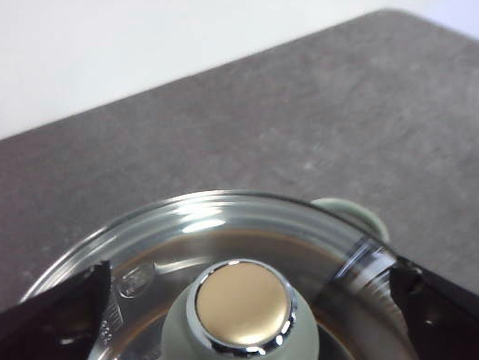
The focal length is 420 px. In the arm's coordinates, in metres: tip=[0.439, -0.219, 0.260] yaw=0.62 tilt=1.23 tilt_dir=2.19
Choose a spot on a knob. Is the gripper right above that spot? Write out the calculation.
Knob: at (240, 330)
Where the gripper would land: (250, 359)
Offset right in the picture ~ -0.004 m
Offset up in the picture ~ 0.012 m
Picture right, in the arm's axes = (cos(yaw), sin(yaw)) = (cos(0.62), sin(0.62)) = (0.814, 0.581)
Picture up, in the arm's axes = (-sin(yaw), cos(yaw)) = (-0.581, 0.814)
Move = offset right * picture right + offset up * picture up = -0.004 * (0.814, 0.581) + 0.012 * (-0.581, 0.814) = (-0.010, 0.007) m
New position = tip + move = (0.439, -0.219) + (-0.010, 0.007) = (0.429, -0.212) m
Distance to move = sqrt((-0.010)**2 + 0.007**2) = 0.012 m
Lined up (within 0.02 m)? 0.012 < 0.02, so yes
